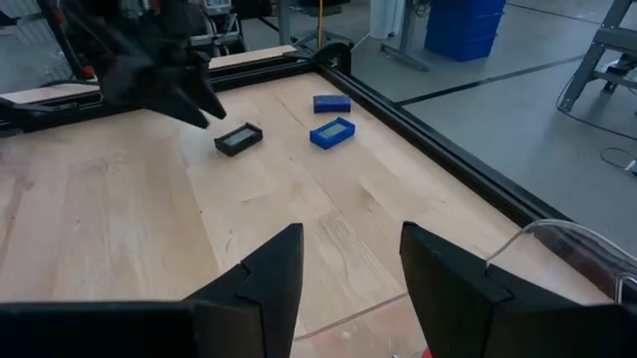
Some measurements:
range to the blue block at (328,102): 520 mm
